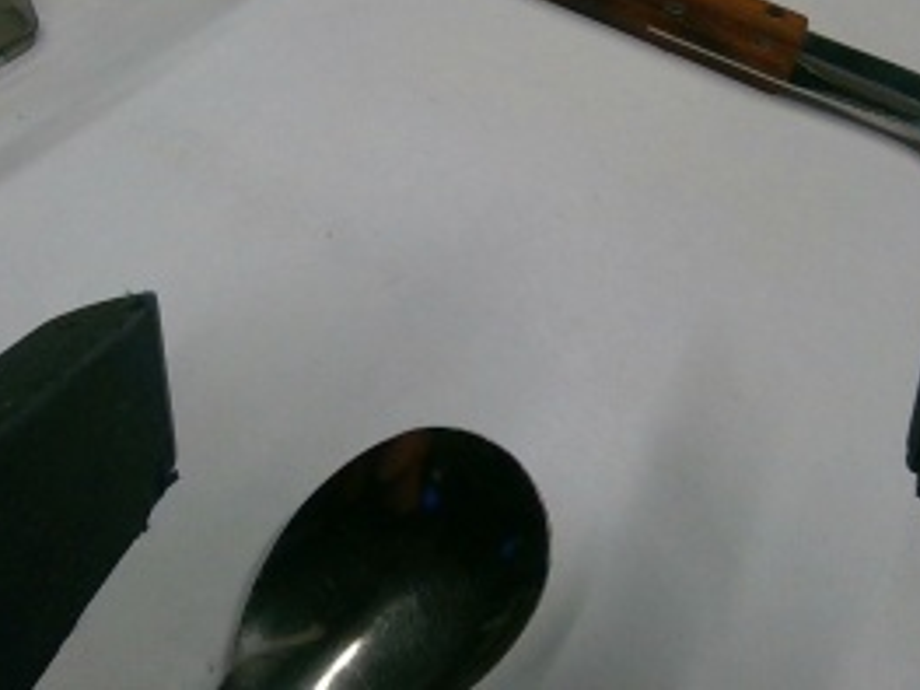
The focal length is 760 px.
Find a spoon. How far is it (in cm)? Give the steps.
Pixel: (397, 590)
Edge pixels: (267, 558), (547, 558)
Size in the image = 547 - 267 = 280 px
Physical size: about 4.1 cm
Depth = focal length * physical size / size in the image = 760 * 4.1 / 280 = 11.1 cm
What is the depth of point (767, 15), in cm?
21.8
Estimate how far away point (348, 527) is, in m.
0.112
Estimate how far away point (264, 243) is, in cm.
16.1
